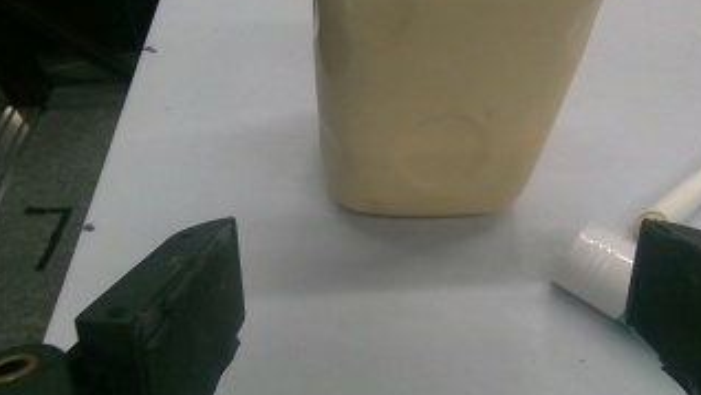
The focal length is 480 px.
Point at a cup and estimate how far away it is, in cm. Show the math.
Location: (459, 93)
Edge pixels: (318, 93), (565, 93)
Apparent span = 565 - 318 = 247 px
Real span ~ 7.7 cm
Distance from the camera = focal length * real span / apparent span = 480 * 7.7 / 247 = 15.0 cm
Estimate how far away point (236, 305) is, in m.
0.093
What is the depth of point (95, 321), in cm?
6.3
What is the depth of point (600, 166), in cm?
22.2
